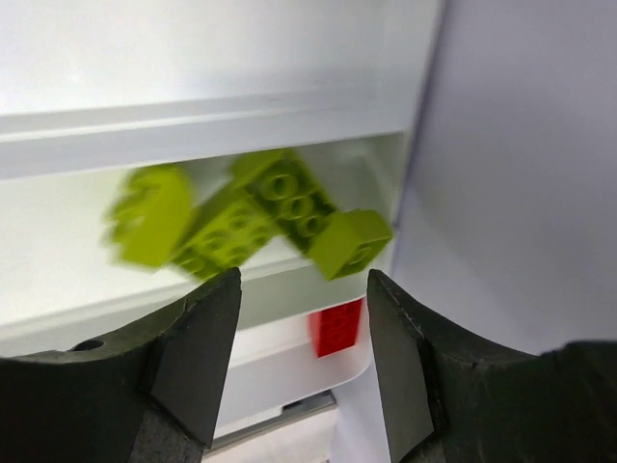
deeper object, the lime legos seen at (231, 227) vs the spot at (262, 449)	The spot at (262, 449)
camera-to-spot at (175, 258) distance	6.9 inches
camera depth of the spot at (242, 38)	6.0 inches
